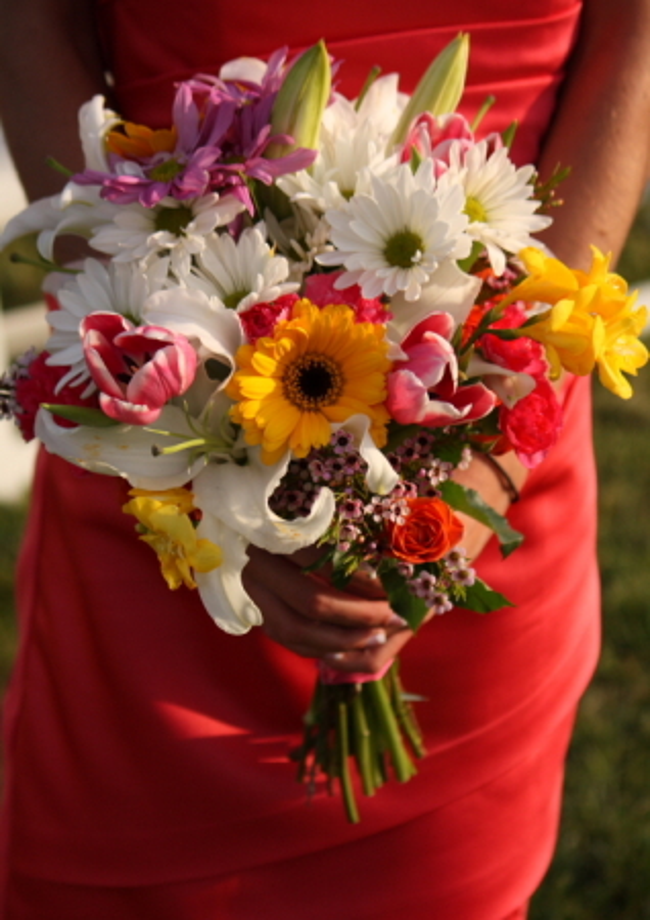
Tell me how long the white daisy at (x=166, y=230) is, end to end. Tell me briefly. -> Around 7.8 centimetres long.
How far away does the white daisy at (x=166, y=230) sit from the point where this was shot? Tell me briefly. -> 86.6 centimetres.
